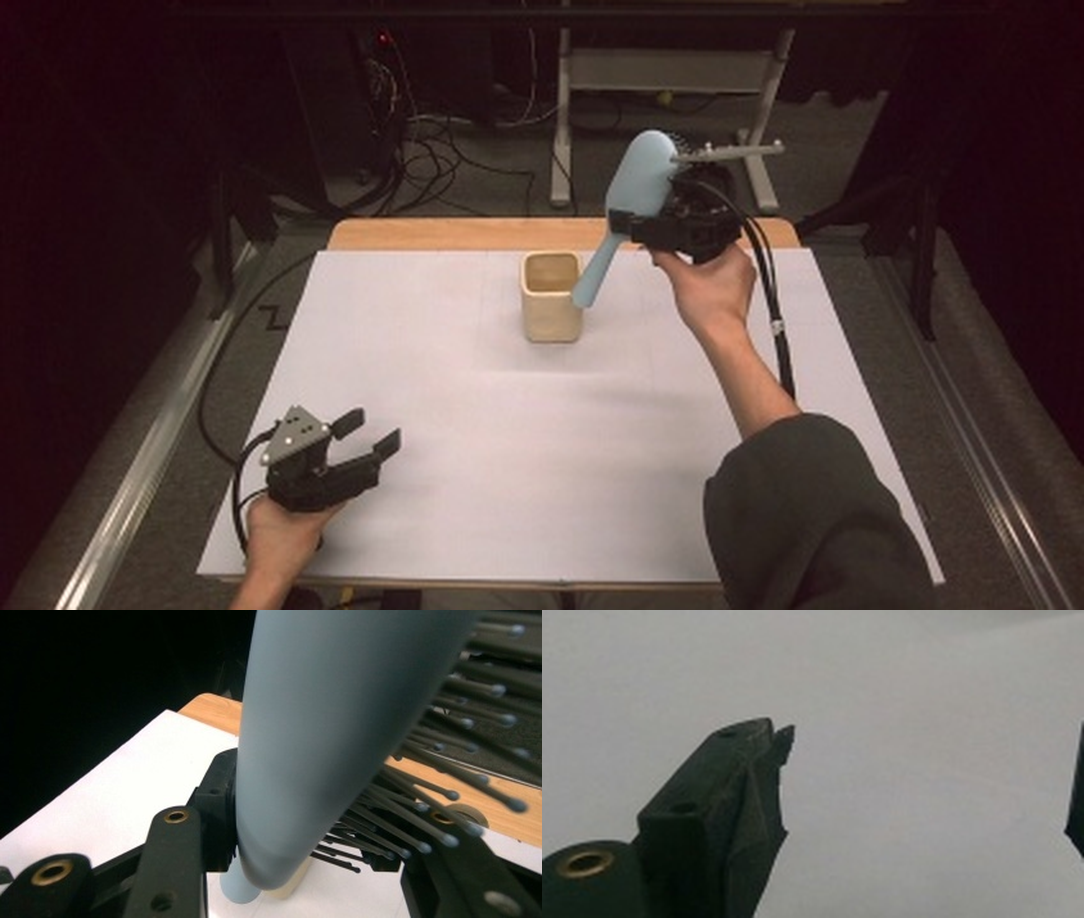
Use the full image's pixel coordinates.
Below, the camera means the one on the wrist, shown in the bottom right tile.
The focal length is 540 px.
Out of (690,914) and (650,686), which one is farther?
(650,686)

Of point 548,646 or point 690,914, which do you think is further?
point 548,646

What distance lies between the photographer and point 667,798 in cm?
8.3

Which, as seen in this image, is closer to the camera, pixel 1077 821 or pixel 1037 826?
pixel 1077 821

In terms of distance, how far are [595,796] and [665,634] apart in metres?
0.09

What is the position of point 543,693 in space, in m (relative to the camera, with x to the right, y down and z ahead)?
(-0.094, -0.024, 0.211)

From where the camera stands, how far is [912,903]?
151mm

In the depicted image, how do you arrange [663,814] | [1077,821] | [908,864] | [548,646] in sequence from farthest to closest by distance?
[548,646] > [908,864] > [1077,821] > [663,814]

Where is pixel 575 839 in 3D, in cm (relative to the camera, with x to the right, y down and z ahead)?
(-6.7, 2.2, 16.6)

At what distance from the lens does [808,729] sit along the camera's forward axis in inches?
7.92

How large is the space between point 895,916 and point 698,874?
83mm

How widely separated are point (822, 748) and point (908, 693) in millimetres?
47

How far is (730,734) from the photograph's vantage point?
0.11 m

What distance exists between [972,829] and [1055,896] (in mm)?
33

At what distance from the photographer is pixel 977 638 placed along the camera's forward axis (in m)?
0.25

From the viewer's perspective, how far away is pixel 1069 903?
0.493 feet

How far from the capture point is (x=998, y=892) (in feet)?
0.50

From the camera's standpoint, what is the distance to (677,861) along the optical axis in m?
0.08

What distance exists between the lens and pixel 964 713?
21.0 centimetres

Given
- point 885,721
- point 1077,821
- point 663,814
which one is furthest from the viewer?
point 885,721

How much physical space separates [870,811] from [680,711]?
8.0cm

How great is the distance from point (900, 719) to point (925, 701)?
1.6cm

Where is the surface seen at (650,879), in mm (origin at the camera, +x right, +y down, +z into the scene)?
(-22, 16, 80)
